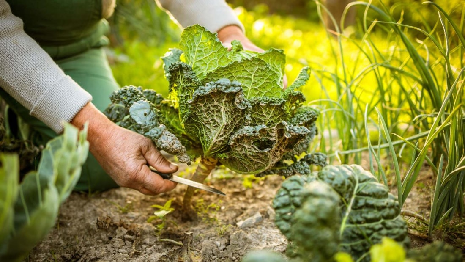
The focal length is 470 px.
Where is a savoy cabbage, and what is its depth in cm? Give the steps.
Location: (224, 108)
Endpoints: (115, 92), (315, 129)
Size in the image = √((315 - 115)² + (129 - 92)²) = 203 px
Physical size ≈ 31.6 cm
Depth = focal length · physical size / size in the image = 470 · 31.6 / 203 = 73.2 cm
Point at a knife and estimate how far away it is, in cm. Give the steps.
Location: (186, 181)
Endpoints: (148, 166), (225, 194)
Size in the image = √((225 - 148)² + (194 - 166)²) = 82 px
Physical size ≈ 13.4 cm
Depth = focal length · physical size / size in the image = 470 · 13.4 / 82 = 76.8 cm
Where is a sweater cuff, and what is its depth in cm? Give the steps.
Location: (60, 103)
Endpoints: (40, 119), (80, 88)
Size in the image = √((80 - 40)² + (119 - 88)²) = 51 px
Physical size ≈ 8.3 cm
Depth = focal length · physical size / size in the image = 470 · 8.3 / 51 = 76.5 cm
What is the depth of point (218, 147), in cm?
74.0
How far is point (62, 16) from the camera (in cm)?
93.2
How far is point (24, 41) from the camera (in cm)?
77.6
